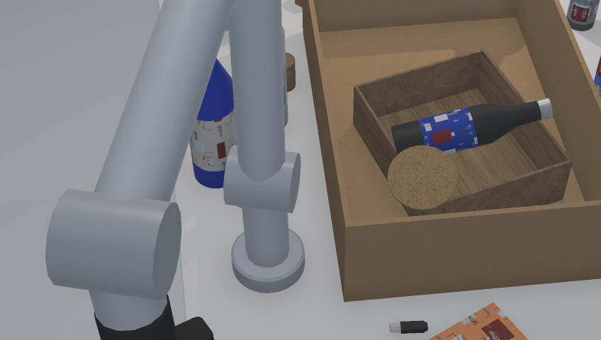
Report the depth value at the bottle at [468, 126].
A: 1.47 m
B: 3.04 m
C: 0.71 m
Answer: A: 1.47 m
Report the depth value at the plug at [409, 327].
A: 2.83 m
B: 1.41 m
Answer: B: 1.41 m
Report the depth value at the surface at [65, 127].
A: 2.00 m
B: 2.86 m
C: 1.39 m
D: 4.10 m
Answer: B: 2.86 m
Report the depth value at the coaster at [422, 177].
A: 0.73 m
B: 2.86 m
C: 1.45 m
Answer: C: 1.45 m
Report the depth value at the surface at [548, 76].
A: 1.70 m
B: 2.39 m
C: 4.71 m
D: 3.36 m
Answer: A: 1.70 m
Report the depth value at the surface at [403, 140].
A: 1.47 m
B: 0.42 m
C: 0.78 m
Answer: A: 1.47 m
